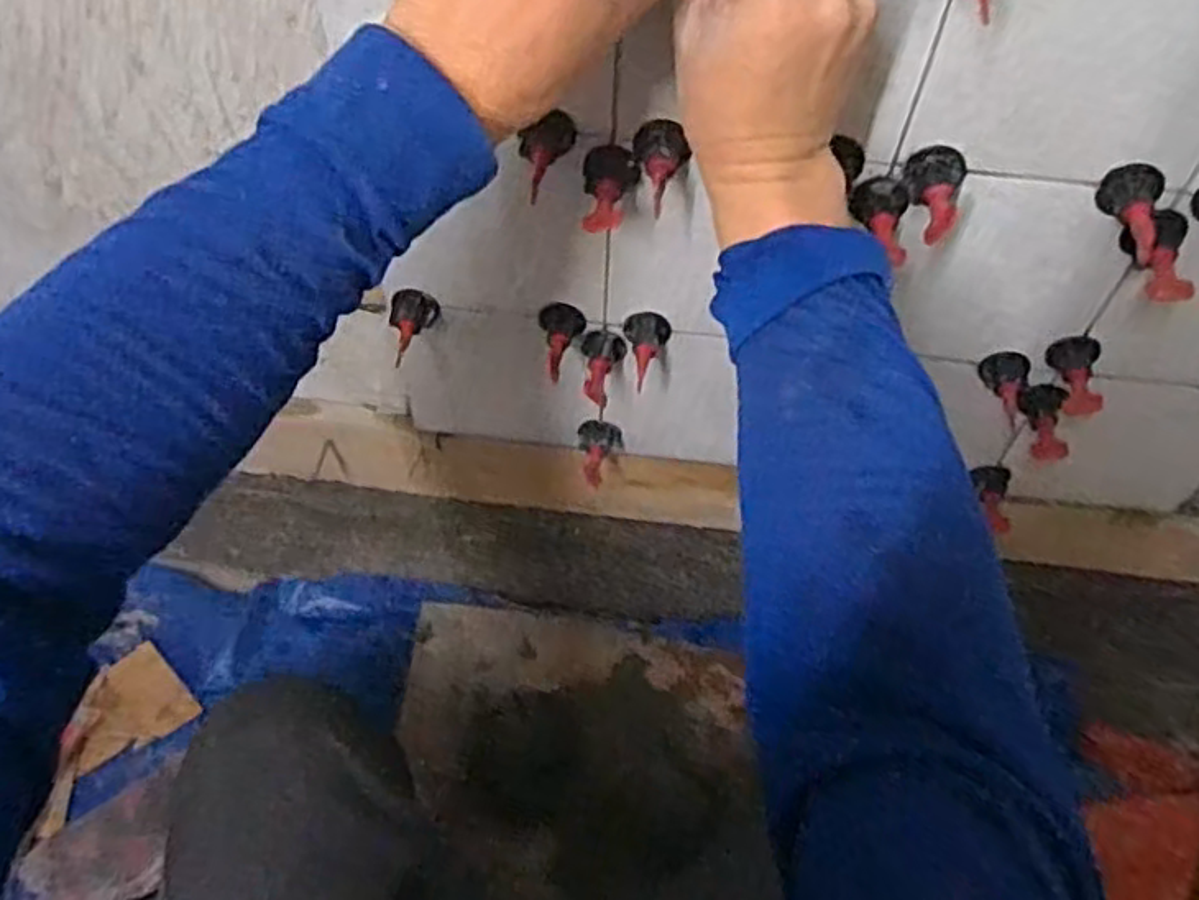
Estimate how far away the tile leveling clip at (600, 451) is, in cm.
72.2
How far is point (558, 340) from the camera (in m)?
0.606
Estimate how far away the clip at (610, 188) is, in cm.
51.2
